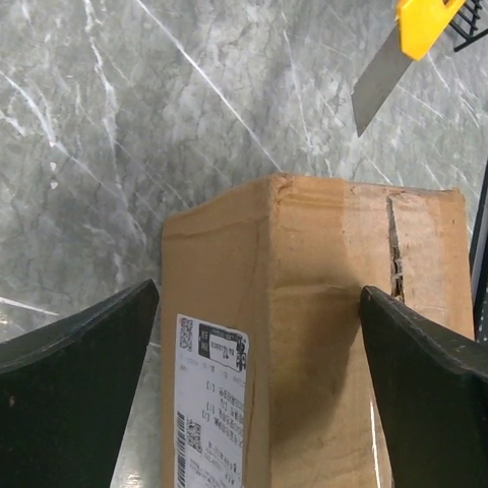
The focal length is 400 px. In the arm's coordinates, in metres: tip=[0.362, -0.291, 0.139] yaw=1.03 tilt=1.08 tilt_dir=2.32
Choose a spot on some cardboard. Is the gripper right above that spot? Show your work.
Cardboard: at (271, 261)
Where the gripper would land: (256, 293)
Offset right in the picture ≈ -0.001 m
Offset up in the picture ≈ 0.011 m
Picture right, in the arm's axes = (cos(yaw), sin(yaw)) = (cos(1.03), sin(1.03)) = (0.515, 0.857)
Picture up, in the arm's axes = (-sin(yaw), cos(yaw)) = (-0.857, 0.515)
Move = offset right × picture right + offset up × picture up = -0.001 × (0.515, 0.857) + 0.011 × (-0.857, 0.515) = (-0.010, 0.005) m
Goal = tip + move = (0.362, -0.291) + (-0.010, 0.005) = (0.352, -0.286) m
Length of the move = √((-0.010)² + 0.005²) = 0.011 m
Lined up (within 0.02 m)? 0.011 < 0.02, so yes
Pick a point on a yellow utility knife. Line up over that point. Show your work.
Yellow utility knife: at (421, 19)
Where the gripper would land: (256, 293)
Offset right in the picture ≈ 0.030 m
Offset up in the picture ≈ 0.087 m
Picture right, in the arm's axes = (cos(yaw), sin(yaw)) = (cos(1.03), sin(1.03)) = (0.515, 0.857)
Picture up, in the arm's axes = (-sin(yaw), cos(yaw)) = (-0.857, 0.515)
Move = offset right × picture right + offset up × picture up = 0.030 × (0.515, 0.857) + 0.087 × (-0.857, 0.515) = (-0.059, 0.071) m
Goal = tip + move = (0.362, -0.291) + (-0.059, 0.071) = (0.303, -0.220) m
Length of the move = √((-0.059)² + 0.071²) = 0.092 m
Lined up before moving (within 0.02 m)? 0.092 ≥ 0.02, so no
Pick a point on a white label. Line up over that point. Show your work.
White label: at (210, 351)
Where the gripper would land: (256, 293)
Offset right in the picture ≈ -0.003 m
Offset up in the picture ≈ -0.025 m
Picture right, in the arm's axes = (cos(yaw), sin(yaw)) = (cos(1.03), sin(1.03)) = (0.515, 0.857)
Picture up, in the arm's axes = (-sin(yaw), cos(yaw)) = (-0.857, 0.515)
Move = offset right × picture right + offset up × picture up = -0.003 × (0.515, 0.857) + (-0.025) × (-0.857, 0.515) = (0.020, -0.015) m
Goal = tip + move = (0.362, -0.291) + (0.020, -0.015) = (0.382, -0.306) m
Length of the move = √(0.020² + (-0.015)²) = 0.025 m
Lined up before moving (within 0.02 m)? 0.025 ≥ 0.02, so no
